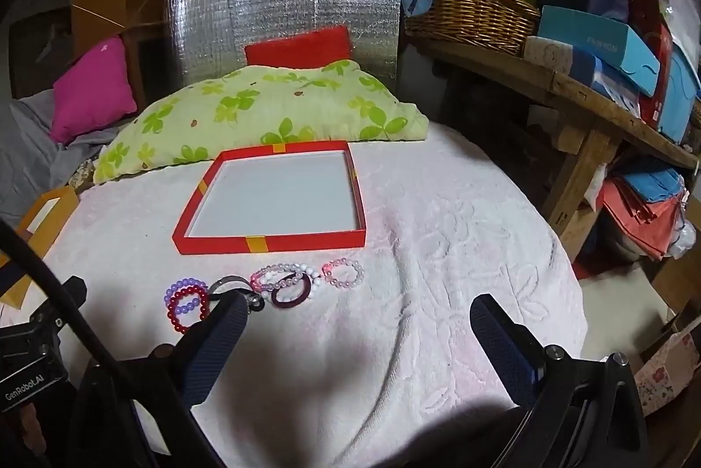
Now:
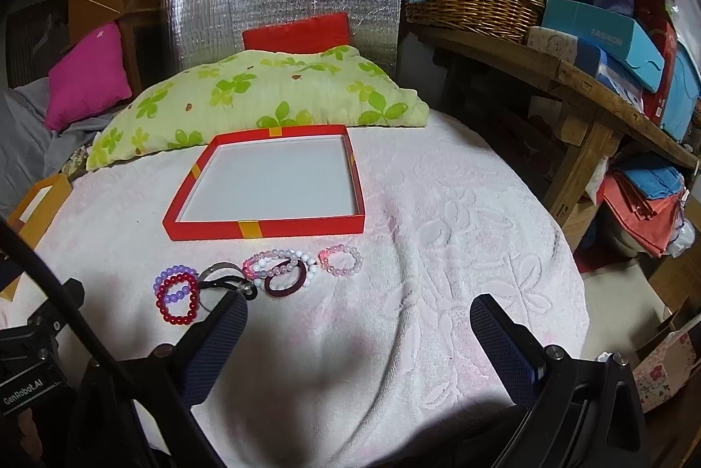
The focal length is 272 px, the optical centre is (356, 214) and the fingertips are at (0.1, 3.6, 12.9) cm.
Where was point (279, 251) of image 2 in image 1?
[284, 265]
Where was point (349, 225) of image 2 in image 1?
[351, 239]
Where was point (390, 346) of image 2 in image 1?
[390, 353]
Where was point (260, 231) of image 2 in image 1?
[266, 246]
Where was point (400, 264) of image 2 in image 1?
[400, 276]
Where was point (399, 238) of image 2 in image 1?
[399, 251]
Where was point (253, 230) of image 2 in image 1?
[259, 245]
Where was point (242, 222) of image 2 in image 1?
[249, 238]
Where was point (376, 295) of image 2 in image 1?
[378, 305]
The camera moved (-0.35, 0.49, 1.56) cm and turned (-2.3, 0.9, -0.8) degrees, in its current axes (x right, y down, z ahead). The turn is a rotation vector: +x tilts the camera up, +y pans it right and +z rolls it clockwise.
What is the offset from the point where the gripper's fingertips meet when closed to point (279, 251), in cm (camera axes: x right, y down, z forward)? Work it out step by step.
In image 1: (284, 265)
Lens distortion: small
Without the rotation = (284, 265) rotated by (2.3, -0.9, 0.8) degrees = (279, 253)
Parallax in y = 253 - 251 = 2 px, too small to triangulate
Estimated depth: about 30.1 cm
Right of the camera: about -8.9 cm
Down from the camera: about 4.3 cm
Offset = (right, down, depth) - fingertips = (-8.9, 4.3, 30.1) - (0.1, 3.6, 12.9) = (-9.0, 0.7, 17.2) cm
Between the fingers? no
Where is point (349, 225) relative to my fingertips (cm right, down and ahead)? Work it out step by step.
In image 1: (351, 239)
Lens distortion: small
Without the rotation = (351, 239) rotated by (2.3, -0.9, 0.8) degrees = (346, 228)
Parallax in x = 346 - 349 = -3 px, too small to triangulate
Estimated depth: about 32.5 cm
Right of the camera = (x - centre x) * depth / focal length = (349 - 356) * 32.5 / 272 = -0.8 cm
Down from the camera = (y - centre y) * depth / focal length = (225 - 214) * 32.5 / 272 = 1.3 cm
Offset = (right, down, depth) - fingertips = (-0.8, 1.3, 32.5) - (0.1, 3.6, 12.9) = (-0.9, -2.3, 19.6) cm
Between the fingers? no
